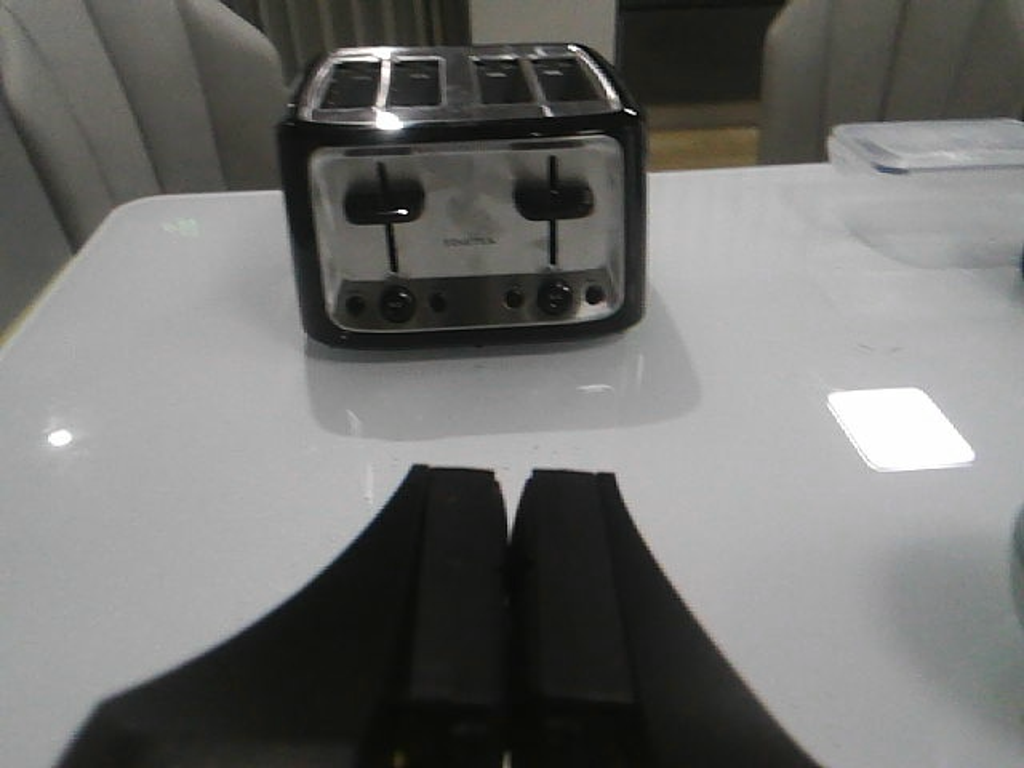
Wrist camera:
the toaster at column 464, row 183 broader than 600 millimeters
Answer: No
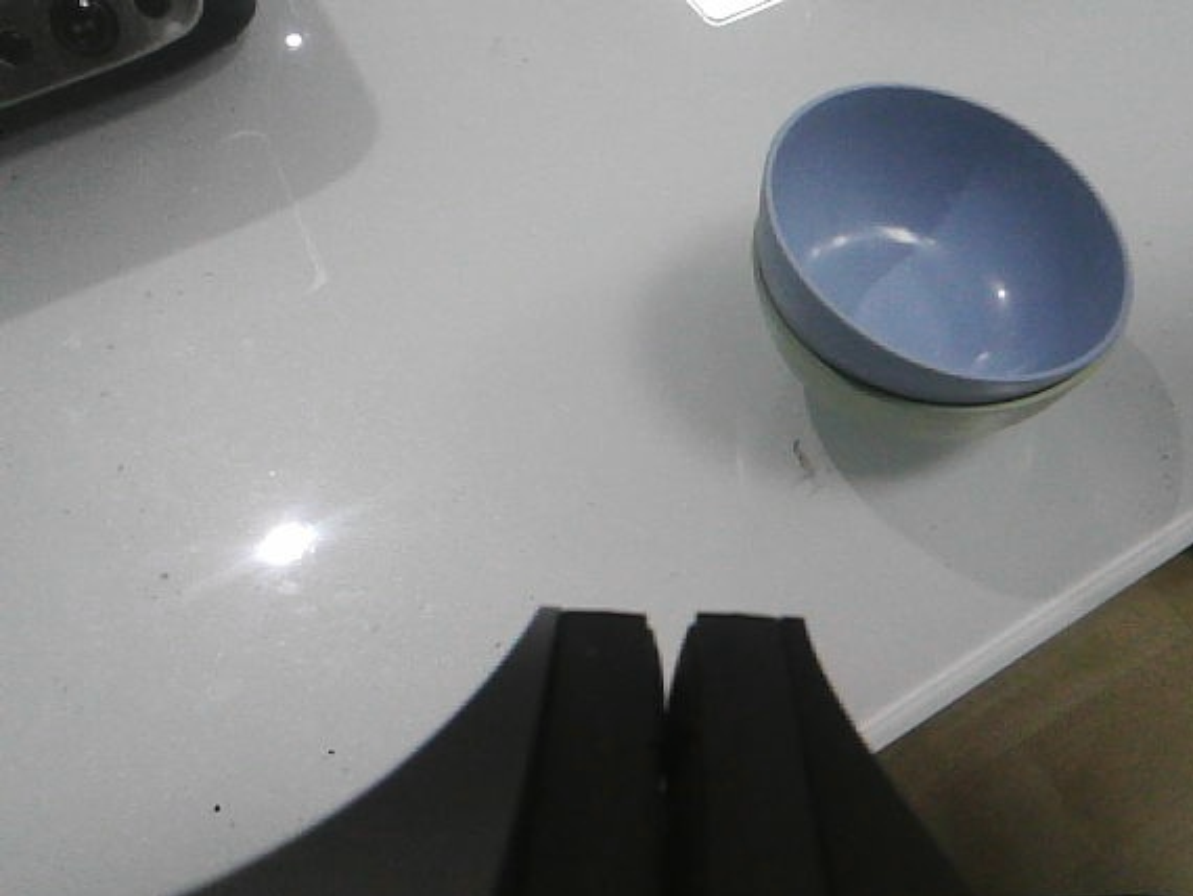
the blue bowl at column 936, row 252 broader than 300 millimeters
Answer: No
